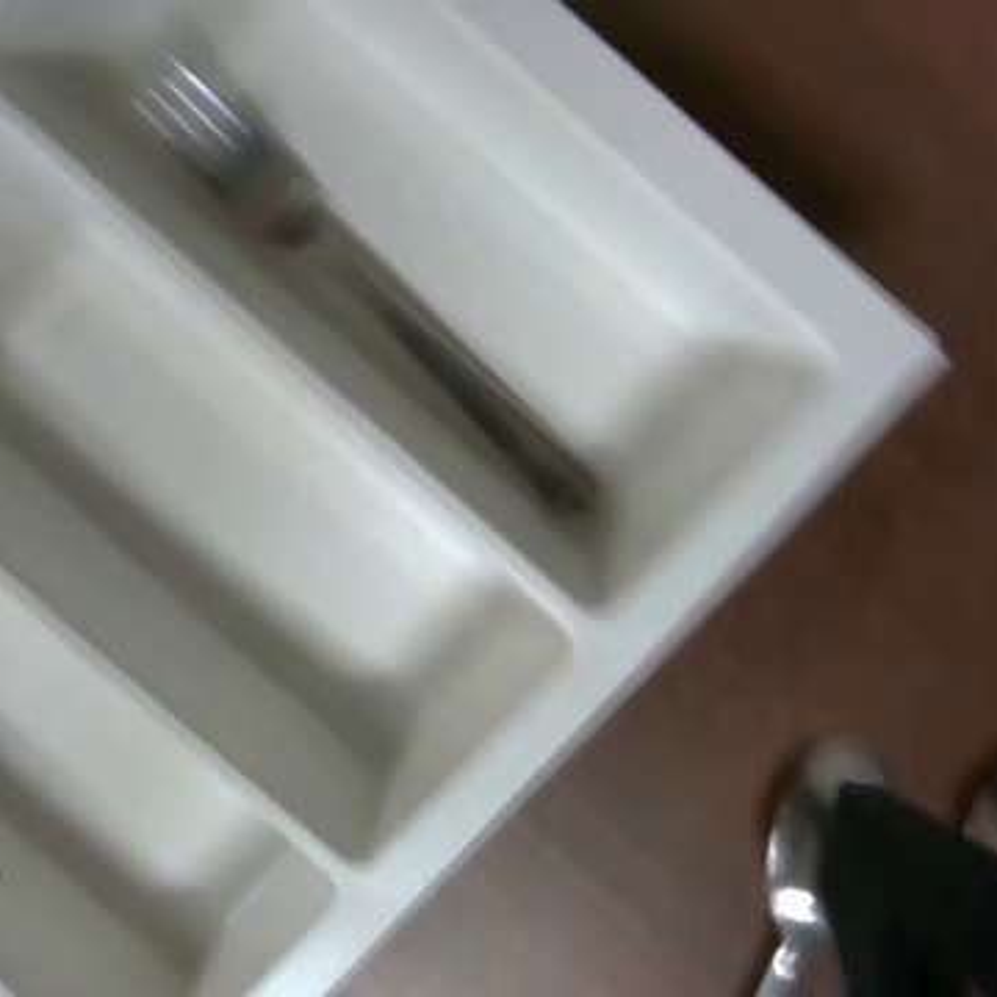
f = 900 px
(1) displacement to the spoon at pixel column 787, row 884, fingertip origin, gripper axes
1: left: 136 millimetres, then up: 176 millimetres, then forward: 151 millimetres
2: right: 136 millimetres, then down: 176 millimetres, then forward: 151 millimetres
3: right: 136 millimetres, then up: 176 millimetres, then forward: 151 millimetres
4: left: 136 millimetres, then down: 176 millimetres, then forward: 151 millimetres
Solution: 2
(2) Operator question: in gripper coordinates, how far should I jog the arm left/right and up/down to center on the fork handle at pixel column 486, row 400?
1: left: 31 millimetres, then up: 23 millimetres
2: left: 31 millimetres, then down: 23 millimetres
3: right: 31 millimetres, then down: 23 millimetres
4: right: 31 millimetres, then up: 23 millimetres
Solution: 3
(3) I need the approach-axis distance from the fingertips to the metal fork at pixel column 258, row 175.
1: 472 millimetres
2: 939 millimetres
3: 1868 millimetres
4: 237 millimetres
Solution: 4
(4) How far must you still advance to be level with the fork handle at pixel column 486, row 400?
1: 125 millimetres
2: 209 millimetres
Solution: 2
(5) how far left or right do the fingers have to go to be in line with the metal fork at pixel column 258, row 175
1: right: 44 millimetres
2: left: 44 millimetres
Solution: 2
